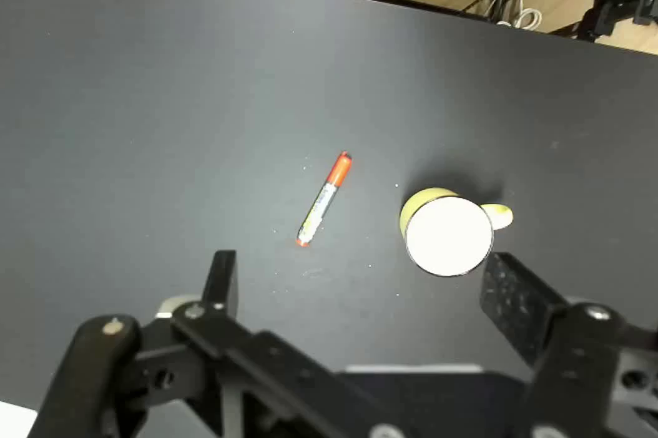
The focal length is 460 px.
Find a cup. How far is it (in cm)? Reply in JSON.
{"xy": [447, 226], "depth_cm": 51.1}
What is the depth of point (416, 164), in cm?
59.0
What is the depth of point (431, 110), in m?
0.573
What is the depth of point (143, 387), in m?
0.112
